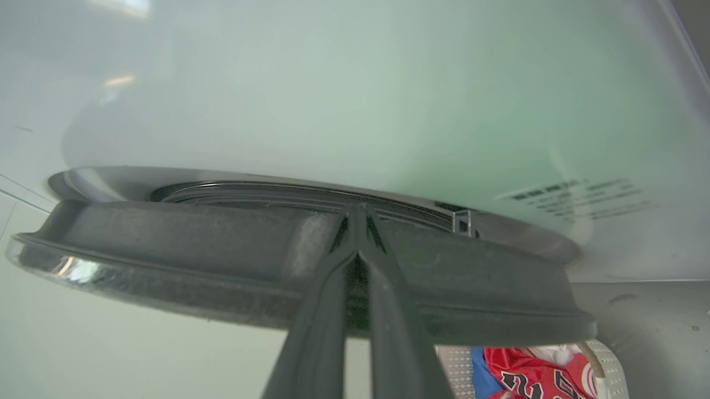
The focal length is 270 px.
Q: how far away is the spot at pixel (589, 381) from the camera in this shot
(Unit: cm)
A: about 37.2 cm
Q: Depth estimate for the spot at pixel (628, 368), please. (Unit: cm)
A: about 40.0 cm
Q: Work out how far the spot at pixel (498, 368) is from the camera's viewpoint. (Unit: cm)
A: about 48.4 cm
Q: Tell me the distance between the camera and the spot at pixel (556, 385). (Unit: cm)
A: about 41.0 cm
Q: How far is it from the spot at pixel (556, 385) over to the spot at pixel (568, 380), in cm?
A: about 2.0 cm
Q: Depth estimate for the spot at pixel (615, 377), please. (Unit: cm)
A: about 35.7 cm
Q: Need depth of the spot at pixel (568, 380) from the camera. (Unit: cm)
A: about 40.1 cm
Q: How far is the spot at pixel (645, 303) from where the picture was taken, in cm?
A: about 40.3 cm
